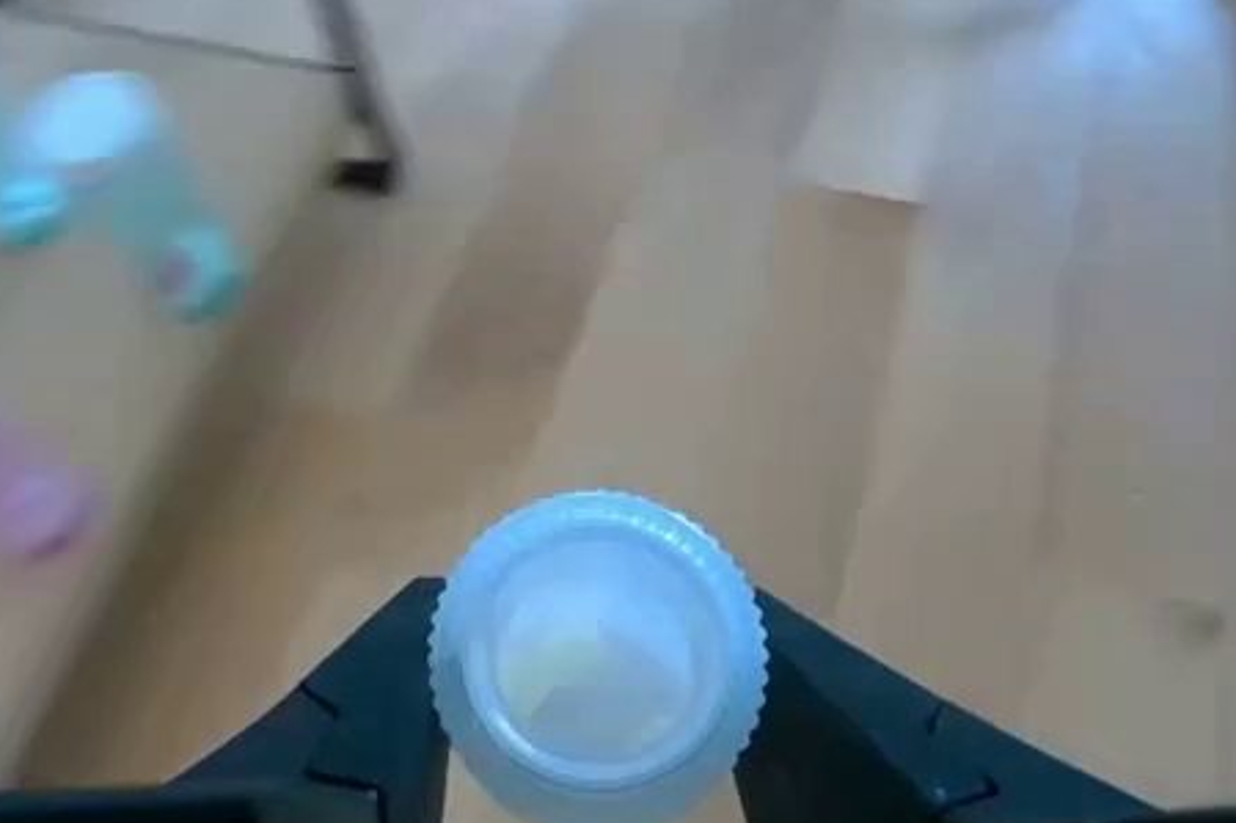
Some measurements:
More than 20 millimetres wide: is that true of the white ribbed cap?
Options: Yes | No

Yes

